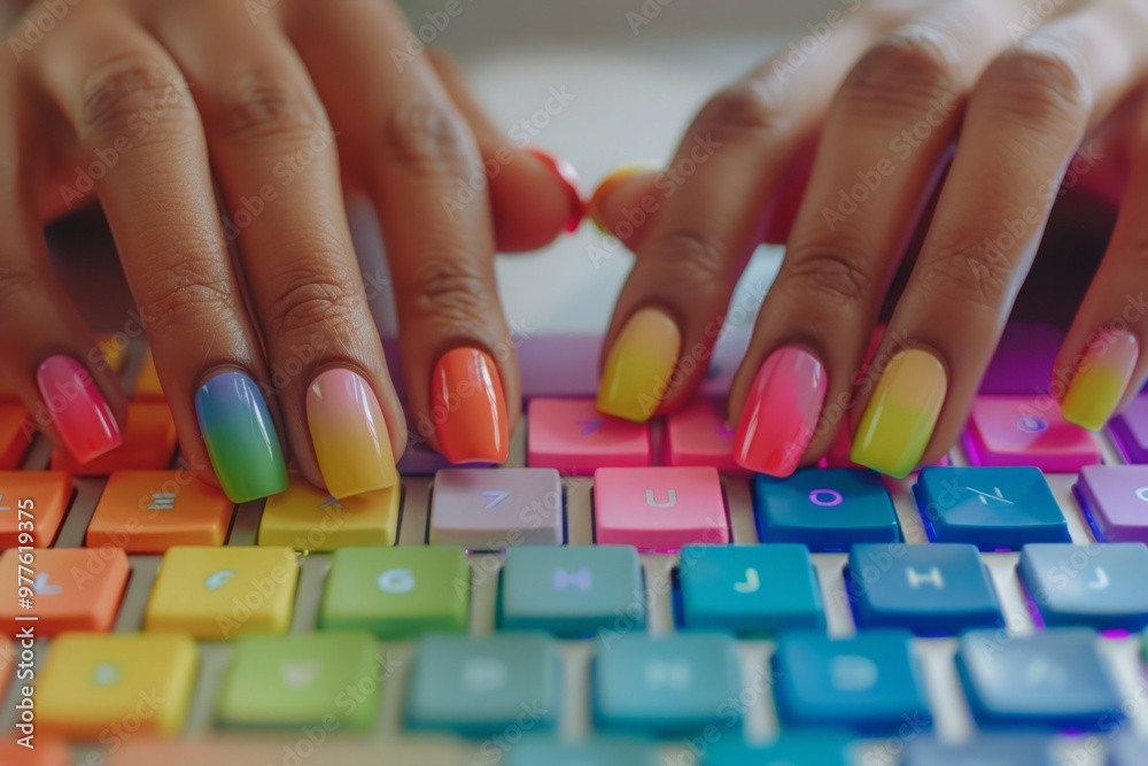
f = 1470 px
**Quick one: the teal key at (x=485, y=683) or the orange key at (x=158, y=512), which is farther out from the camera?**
The orange key

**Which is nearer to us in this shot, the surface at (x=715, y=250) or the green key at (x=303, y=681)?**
The green key at (x=303, y=681)

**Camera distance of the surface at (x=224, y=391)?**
~18.2 cm

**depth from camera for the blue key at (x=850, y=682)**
~14.7 cm

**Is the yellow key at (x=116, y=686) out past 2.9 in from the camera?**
Yes

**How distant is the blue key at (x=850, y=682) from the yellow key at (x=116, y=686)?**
~7.3 cm

